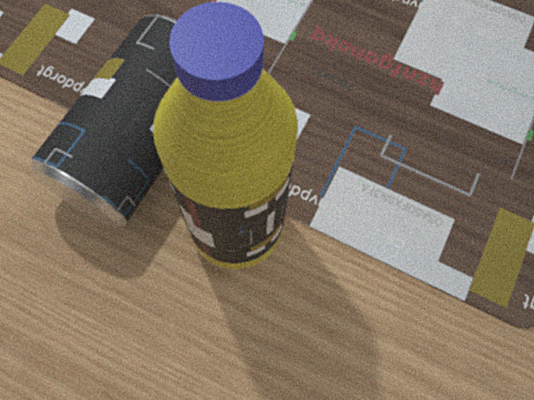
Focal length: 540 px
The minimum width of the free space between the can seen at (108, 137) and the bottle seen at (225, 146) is 2.1 cm.
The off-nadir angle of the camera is 21°.
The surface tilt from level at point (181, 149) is 65°.
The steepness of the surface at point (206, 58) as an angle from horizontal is 0°.
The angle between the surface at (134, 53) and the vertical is 76°.
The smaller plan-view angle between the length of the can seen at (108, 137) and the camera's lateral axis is 61°.
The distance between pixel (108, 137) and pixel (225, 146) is 12.3 cm.
